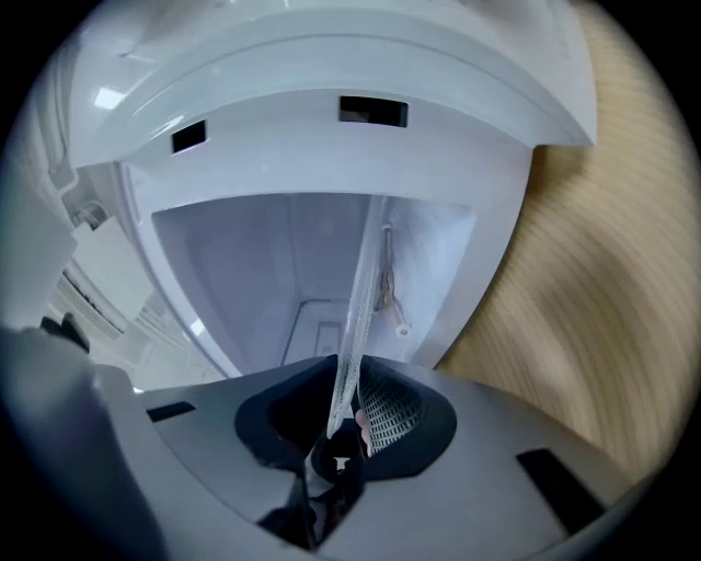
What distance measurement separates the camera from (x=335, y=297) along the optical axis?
0.44 metres

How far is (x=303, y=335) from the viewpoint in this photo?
0.35 meters
